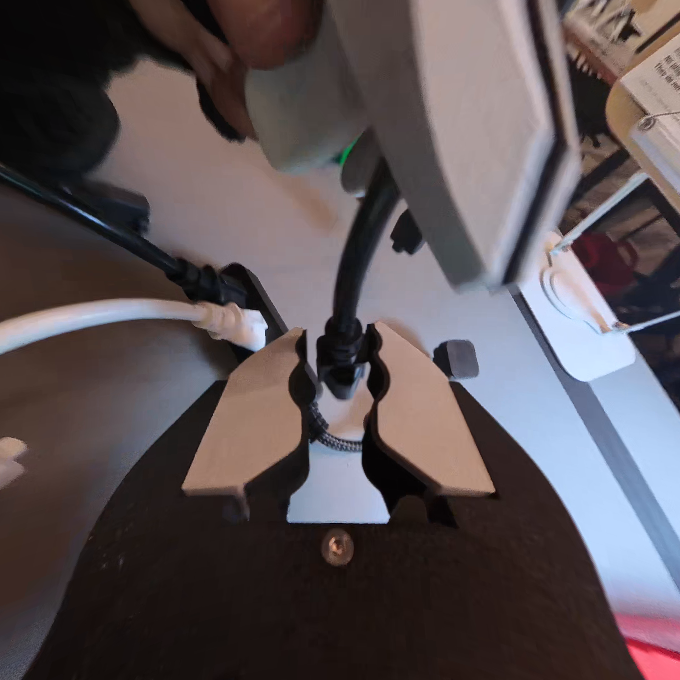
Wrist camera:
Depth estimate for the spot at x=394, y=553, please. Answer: 1.9 inches
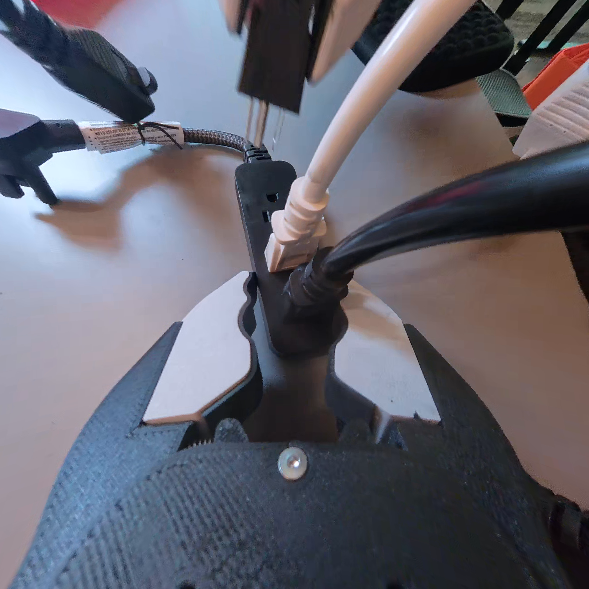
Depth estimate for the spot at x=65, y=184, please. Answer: 6.2 inches
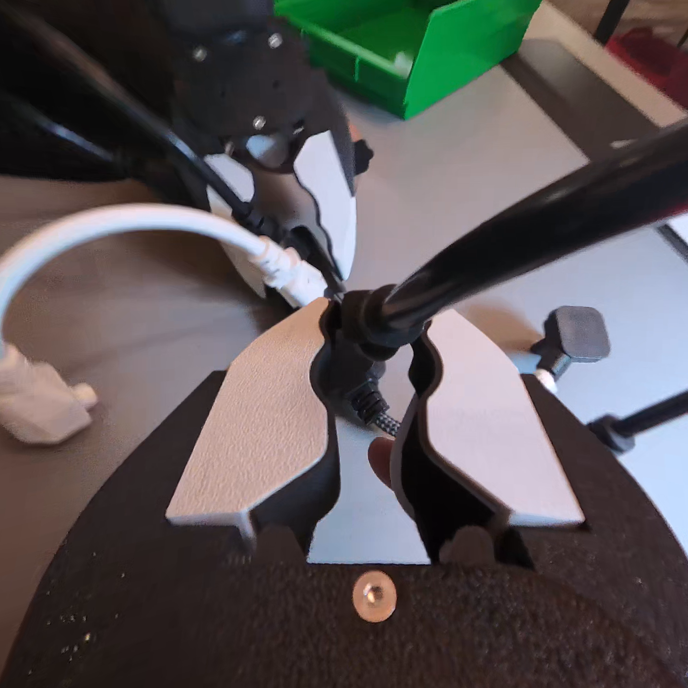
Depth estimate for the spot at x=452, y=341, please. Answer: 3.9 inches
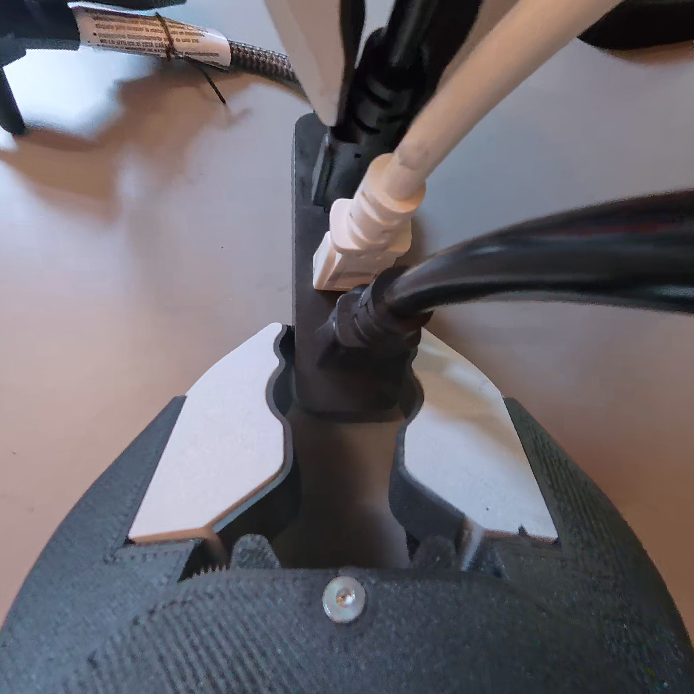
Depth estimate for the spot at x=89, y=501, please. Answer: 2.6 inches
